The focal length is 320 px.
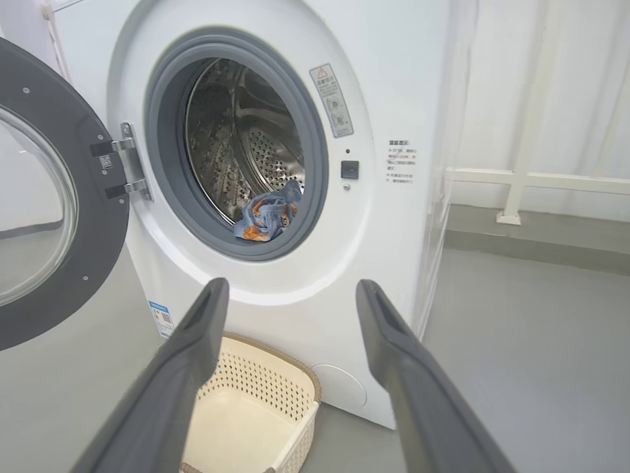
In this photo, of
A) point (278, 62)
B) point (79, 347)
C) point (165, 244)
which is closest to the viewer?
point (278, 62)

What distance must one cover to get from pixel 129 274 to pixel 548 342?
128.4cm

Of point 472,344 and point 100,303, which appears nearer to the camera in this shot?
point 472,344

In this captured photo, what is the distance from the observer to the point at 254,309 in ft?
1.89

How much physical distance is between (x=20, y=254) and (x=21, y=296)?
6.8cm

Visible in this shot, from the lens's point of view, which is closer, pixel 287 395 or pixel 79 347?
pixel 287 395

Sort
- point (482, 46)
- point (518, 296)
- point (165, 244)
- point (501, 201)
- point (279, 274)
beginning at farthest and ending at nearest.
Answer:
point (501, 201) → point (482, 46) → point (518, 296) → point (165, 244) → point (279, 274)

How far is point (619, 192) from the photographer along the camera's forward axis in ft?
3.55

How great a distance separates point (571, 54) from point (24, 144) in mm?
1391

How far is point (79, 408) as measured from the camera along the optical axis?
0.60 m

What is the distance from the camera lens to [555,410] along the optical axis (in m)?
0.62

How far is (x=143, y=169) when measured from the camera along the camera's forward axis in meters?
0.57

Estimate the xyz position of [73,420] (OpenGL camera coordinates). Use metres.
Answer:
(-0.496, -0.375, -0.572)

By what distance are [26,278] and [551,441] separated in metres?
0.92

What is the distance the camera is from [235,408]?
0.62 m

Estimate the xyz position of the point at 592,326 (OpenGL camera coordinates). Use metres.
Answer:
(0.685, -0.222, -0.829)

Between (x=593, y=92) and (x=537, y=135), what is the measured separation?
0.587 ft

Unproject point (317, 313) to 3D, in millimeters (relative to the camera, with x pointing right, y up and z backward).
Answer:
(1, -123, -513)

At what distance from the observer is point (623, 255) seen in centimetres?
101.1

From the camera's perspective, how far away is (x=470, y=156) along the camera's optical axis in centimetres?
125.0

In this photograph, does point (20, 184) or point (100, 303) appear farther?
point (100, 303)

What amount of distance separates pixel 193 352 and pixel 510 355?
33.64 inches

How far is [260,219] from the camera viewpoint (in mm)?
587
